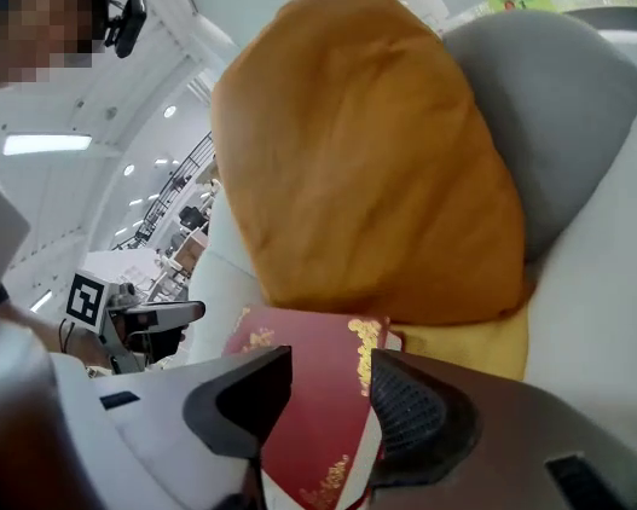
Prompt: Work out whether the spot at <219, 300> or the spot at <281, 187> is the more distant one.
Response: spot at <219, 300>

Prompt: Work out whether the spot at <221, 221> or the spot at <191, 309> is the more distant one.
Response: spot at <221, 221>

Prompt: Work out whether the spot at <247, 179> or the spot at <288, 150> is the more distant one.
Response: spot at <247, 179>

